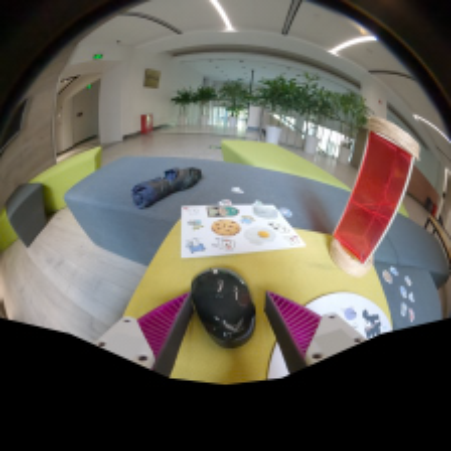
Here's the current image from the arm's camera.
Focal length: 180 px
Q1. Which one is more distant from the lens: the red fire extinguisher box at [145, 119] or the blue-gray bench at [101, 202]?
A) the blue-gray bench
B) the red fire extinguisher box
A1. B)

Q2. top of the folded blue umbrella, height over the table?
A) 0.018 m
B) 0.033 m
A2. A)

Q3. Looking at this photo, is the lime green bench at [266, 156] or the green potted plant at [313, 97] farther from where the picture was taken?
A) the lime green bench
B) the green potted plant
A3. B)

